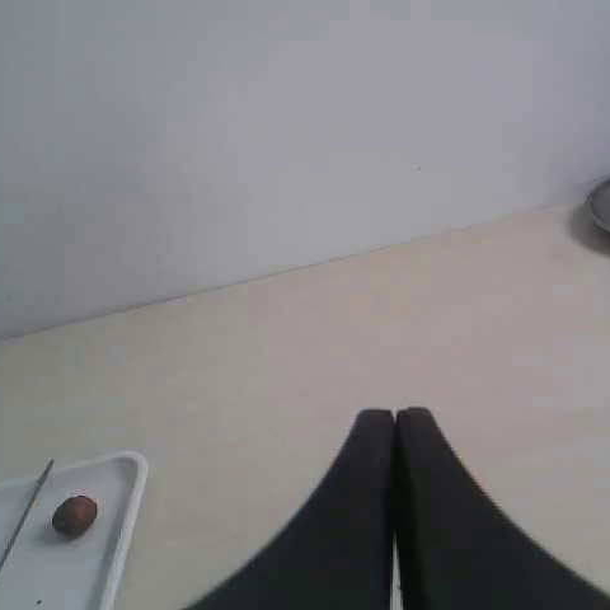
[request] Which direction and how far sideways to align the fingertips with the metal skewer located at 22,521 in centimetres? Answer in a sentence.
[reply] Lining my fingers up with the metal skewer located at 22,521 takes a sideways move of 23.1 cm left.
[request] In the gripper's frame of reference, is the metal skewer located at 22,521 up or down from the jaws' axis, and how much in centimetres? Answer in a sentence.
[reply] The vertical component of the metal skewer located at 22,521's offset from the gripper axis, in the wrist image, is 21.0 cm down.
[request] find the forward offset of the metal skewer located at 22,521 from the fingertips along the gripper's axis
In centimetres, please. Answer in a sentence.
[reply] For the fingertips to be even with the metal skewer located at 22,521, the arm must advance 22.5 cm.
